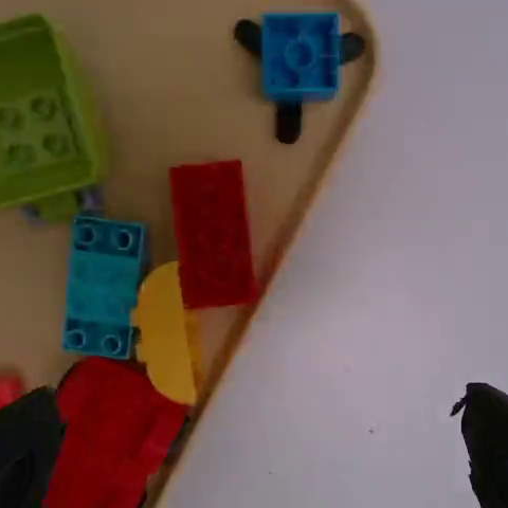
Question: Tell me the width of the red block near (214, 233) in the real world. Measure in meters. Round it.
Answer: About 0.03 m.

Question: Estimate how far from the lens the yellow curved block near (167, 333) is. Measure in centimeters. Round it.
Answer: About 18 cm.

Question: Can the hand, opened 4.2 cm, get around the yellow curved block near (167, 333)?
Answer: Yes.

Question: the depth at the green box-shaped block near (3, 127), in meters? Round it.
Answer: About 0.17 m.

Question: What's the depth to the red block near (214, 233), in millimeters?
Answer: About 186 mm.

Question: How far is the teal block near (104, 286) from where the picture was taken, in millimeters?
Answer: About 188 mm.

